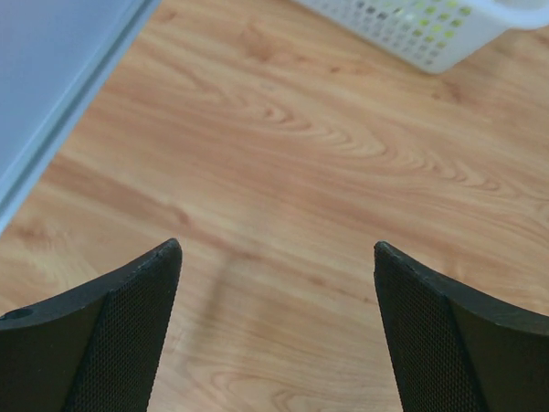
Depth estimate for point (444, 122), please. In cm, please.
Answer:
About 31.4cm
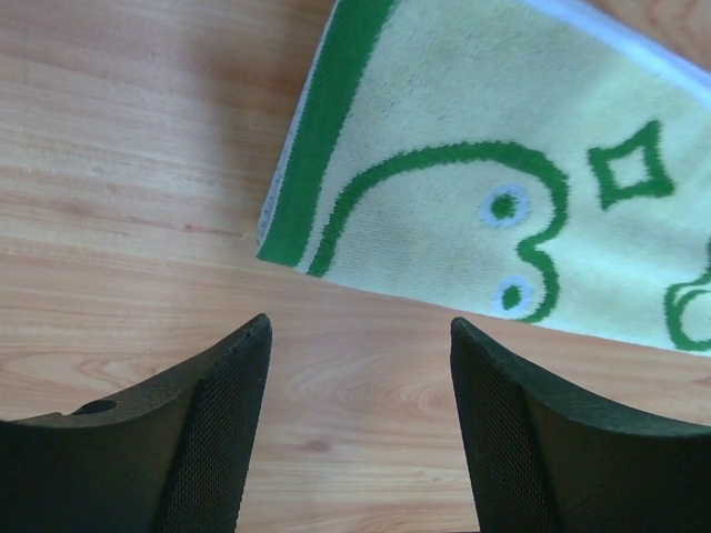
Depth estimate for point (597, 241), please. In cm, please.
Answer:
About 19.0cm
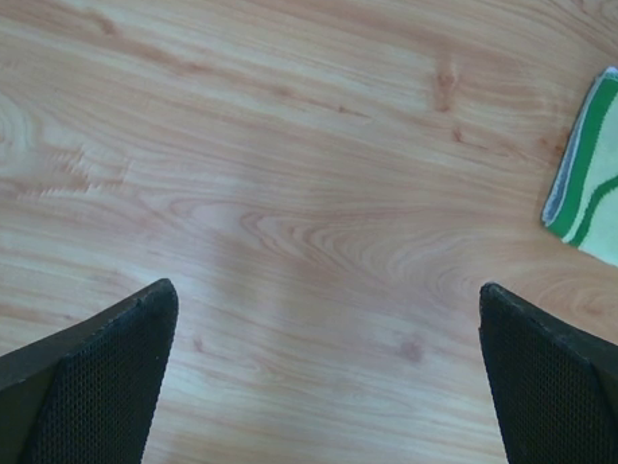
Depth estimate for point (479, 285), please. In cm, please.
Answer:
About 33.4cm
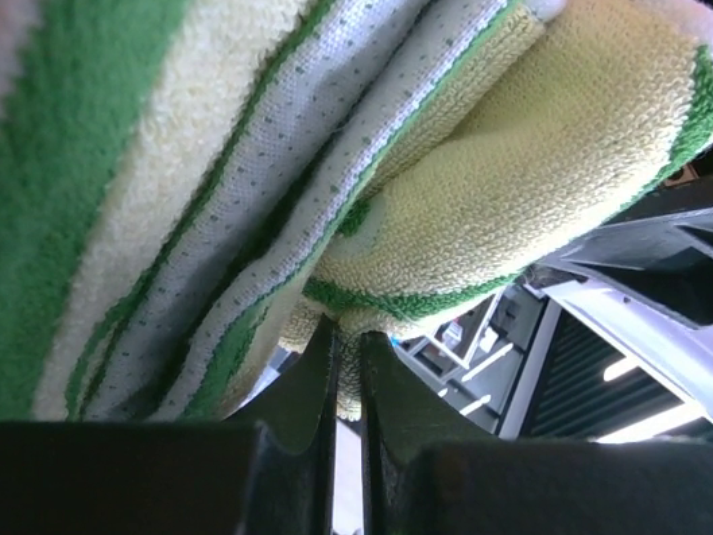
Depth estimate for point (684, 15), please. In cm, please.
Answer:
About 9.2cm
